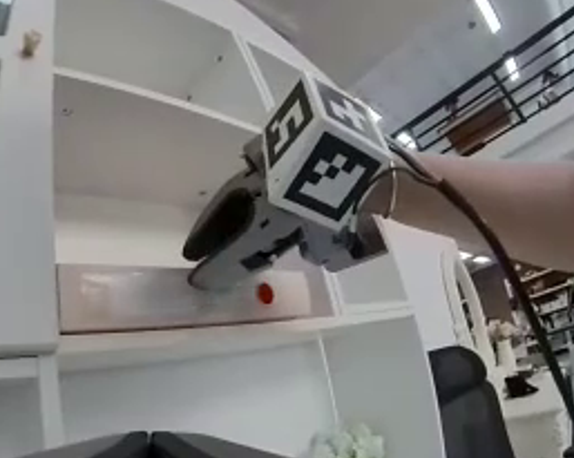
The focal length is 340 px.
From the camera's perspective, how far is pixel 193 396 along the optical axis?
0.503 meters

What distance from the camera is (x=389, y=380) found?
70.7 centimetres

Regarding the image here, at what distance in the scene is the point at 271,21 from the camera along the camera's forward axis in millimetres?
4910

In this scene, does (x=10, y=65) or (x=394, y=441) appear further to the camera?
(x=394, y=441)

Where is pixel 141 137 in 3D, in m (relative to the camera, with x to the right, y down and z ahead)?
(-0.198, -0.136, 0.445)

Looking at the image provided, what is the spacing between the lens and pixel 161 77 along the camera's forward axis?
0.684 m

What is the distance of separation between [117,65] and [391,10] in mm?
5261

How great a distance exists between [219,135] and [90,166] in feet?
0.674

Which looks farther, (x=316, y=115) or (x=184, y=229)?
(x=184, y=229)

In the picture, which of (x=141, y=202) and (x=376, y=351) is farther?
(x=376, y=351)

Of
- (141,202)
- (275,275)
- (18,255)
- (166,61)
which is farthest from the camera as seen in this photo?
(166,61)

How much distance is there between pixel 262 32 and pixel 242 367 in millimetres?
1561

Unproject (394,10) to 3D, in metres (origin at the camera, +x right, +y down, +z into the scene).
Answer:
(1.680, -3.043, 4.658)

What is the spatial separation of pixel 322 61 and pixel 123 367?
5779 millimetres

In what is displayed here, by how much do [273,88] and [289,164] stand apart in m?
0.687

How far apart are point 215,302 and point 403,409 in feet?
1.848

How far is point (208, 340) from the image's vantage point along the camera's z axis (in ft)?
1.023

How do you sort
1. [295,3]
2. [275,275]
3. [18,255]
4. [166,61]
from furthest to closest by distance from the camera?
[295,3] > [166,61] > [275,275] > [18,255]

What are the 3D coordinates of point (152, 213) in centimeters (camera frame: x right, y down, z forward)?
(-24.4, -3.3, 59.3)

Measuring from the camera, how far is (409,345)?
0.697 m

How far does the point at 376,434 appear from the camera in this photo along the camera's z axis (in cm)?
69.6

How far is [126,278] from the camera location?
257 mm

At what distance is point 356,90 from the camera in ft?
18.156
